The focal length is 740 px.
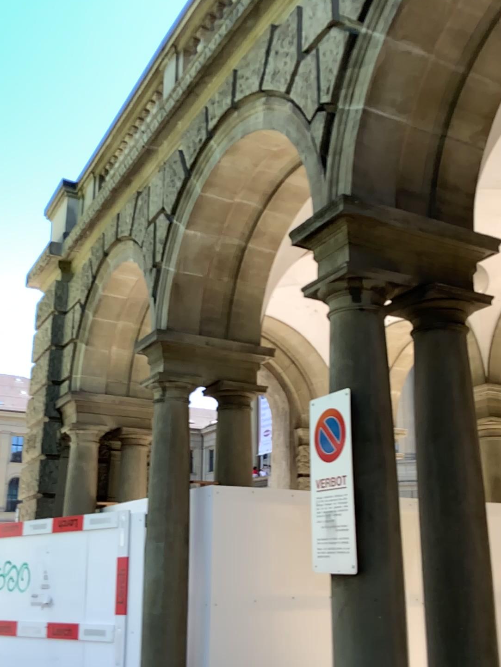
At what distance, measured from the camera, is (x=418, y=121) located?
15.7 feet

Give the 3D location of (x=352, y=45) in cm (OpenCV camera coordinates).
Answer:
(64, -180, 467)

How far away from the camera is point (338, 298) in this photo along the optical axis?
14.6 ft

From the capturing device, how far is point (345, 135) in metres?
4.63

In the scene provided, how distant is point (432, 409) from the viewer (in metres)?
4.60

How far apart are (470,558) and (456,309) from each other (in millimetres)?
1533

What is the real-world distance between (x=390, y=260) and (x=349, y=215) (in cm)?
41

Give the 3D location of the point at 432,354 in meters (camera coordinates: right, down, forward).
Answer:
(1.16, 0.13, 4.68)

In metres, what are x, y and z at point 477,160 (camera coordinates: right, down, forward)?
(1.53, -1.17, 4.99)

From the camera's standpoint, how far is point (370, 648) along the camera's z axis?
12.5 feet

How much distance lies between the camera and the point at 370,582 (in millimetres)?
3876

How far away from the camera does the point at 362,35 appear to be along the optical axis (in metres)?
4.60

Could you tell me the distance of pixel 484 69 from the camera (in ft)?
15.9

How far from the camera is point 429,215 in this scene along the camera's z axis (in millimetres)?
4855

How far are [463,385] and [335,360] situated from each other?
0.88 meters

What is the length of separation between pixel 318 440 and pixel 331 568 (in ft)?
2.33

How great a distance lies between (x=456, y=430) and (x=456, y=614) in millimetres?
1070
